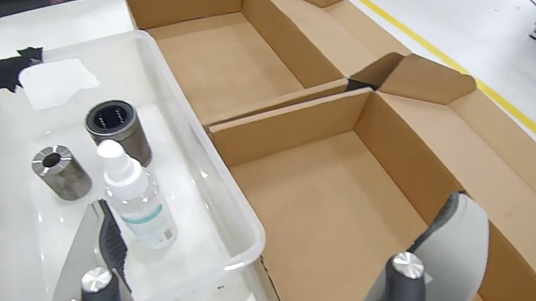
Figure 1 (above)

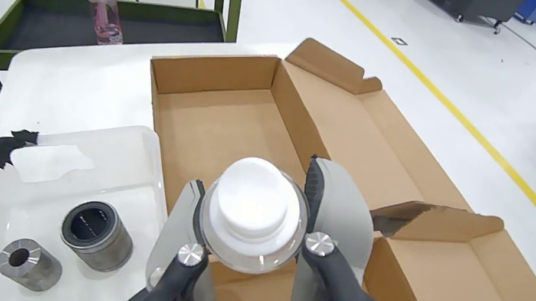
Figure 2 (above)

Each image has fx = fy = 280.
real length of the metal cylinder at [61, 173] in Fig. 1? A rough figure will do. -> 6 cm
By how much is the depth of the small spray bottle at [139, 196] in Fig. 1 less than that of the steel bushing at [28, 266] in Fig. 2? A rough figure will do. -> 4 cm
